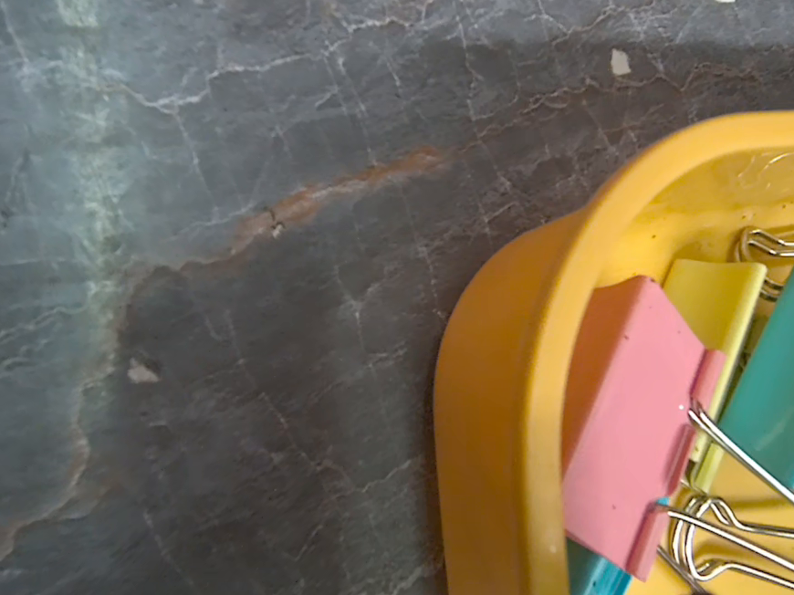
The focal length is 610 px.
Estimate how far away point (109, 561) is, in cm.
12.5
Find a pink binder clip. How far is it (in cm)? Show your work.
Location: (644, 368)
Opposite edges: (581, 545), (669, 299)
Apparent size = √((669 − 581)² + (545 − 299)²) = 261 px
Physical size ≈ 5.2 cm
Distance = focal length × physical size ÷ apparent size = 610 × 5.2 ÷ 261 = 12.2 cm
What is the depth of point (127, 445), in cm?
12.7
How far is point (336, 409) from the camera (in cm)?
14.3
